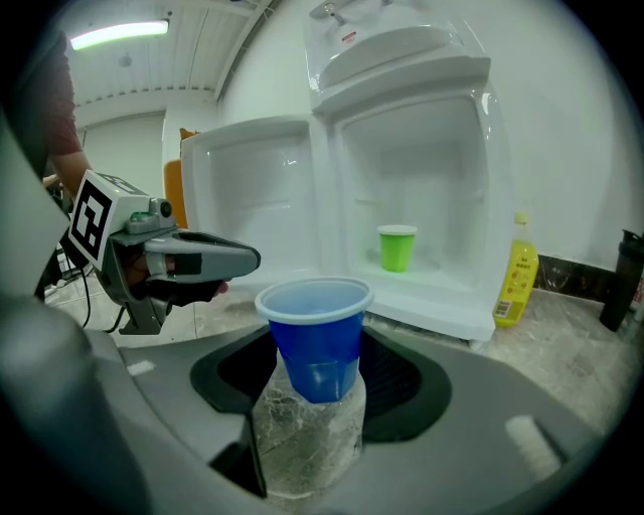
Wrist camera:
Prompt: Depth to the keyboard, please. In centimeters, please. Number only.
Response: Not in the image

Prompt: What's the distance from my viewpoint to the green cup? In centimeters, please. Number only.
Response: 25.6

